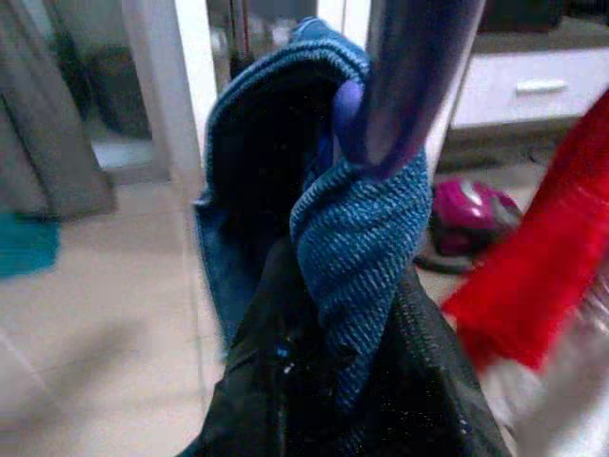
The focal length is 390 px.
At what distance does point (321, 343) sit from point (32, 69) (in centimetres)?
116.4

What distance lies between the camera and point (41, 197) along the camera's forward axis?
3.556 ft

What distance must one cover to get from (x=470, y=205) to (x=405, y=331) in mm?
1096

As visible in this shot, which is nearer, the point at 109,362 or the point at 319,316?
the point at 319,316

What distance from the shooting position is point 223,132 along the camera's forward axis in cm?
9.5

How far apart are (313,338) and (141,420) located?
883 millimetres

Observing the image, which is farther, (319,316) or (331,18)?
(331,18)

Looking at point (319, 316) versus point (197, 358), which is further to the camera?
point (197, 358)

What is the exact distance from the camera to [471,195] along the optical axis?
3.521 feet

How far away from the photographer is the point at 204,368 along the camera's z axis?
33.20 inches

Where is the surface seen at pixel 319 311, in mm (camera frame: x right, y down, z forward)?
(2, 14, 61)

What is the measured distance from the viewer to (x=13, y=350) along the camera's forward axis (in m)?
0.878

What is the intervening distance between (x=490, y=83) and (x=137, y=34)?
97.3 centimetres

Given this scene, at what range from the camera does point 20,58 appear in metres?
0.909

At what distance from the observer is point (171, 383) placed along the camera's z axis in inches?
32.53

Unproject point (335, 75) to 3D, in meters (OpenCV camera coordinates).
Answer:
(0.005, -0.026, 0.066)

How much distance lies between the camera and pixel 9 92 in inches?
36.67
